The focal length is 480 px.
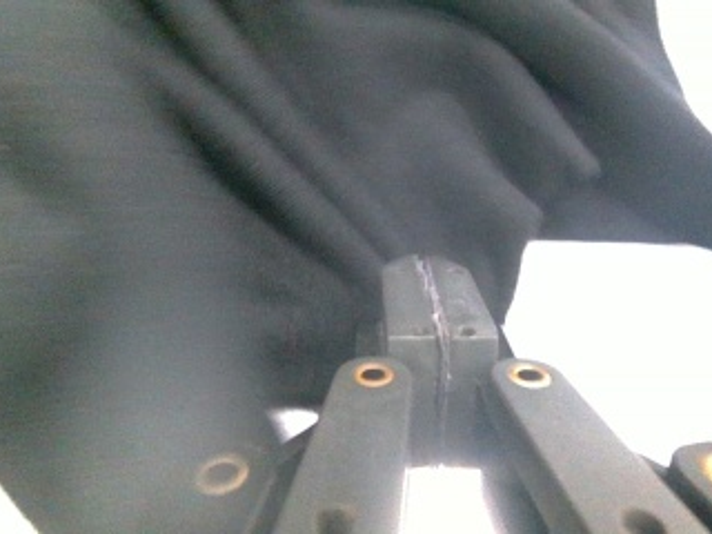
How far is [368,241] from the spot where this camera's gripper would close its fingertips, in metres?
0.039

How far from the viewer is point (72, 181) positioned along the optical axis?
11.8 cm

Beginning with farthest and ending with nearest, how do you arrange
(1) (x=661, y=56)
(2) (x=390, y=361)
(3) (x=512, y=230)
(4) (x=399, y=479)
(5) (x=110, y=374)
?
(1) (x=661, y=56), (3) (x=512, y=230), (5) (x=110, y=374), (2) (x=390, y=361), (4) (x=399, y=479)

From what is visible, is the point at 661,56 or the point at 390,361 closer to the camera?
the point at 390,361

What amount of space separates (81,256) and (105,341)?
0.020 m

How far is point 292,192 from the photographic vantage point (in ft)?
0.464

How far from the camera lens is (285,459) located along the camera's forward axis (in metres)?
0.061

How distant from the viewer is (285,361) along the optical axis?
5.11 inches

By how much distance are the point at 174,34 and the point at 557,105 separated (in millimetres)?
126

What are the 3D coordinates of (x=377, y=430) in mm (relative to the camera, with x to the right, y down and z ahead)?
(3, 21, 62)

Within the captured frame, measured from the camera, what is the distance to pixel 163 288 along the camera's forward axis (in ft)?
0.395

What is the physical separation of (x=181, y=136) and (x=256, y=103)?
0.025 meters

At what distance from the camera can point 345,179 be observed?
0.150 metres

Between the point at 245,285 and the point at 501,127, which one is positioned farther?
the point at 501,127

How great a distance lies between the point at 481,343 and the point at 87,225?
0.094 m

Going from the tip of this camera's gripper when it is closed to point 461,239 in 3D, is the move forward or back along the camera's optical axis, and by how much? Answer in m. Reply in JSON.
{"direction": "forward", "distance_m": 0.037}

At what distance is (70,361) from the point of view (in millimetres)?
111

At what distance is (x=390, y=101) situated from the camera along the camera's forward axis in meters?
0.161

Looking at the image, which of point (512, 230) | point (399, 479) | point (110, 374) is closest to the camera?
point (399, 479)

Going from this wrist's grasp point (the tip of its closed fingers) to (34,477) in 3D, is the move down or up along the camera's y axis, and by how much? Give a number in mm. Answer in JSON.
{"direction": "down", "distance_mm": 38}

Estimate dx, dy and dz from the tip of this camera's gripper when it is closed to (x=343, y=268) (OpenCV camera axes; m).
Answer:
(-0.017, -0.008, 0.026)

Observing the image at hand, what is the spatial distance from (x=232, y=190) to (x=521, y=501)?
11.3 centimetres

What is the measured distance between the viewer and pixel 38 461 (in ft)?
0.358

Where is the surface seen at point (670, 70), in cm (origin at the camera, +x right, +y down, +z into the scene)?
(11.1, -6.9, 16.4)

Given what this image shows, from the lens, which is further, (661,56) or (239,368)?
(661,56)

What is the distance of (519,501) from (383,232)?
0.299ft

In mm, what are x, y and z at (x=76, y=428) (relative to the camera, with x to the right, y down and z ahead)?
(-62, 36, 110)
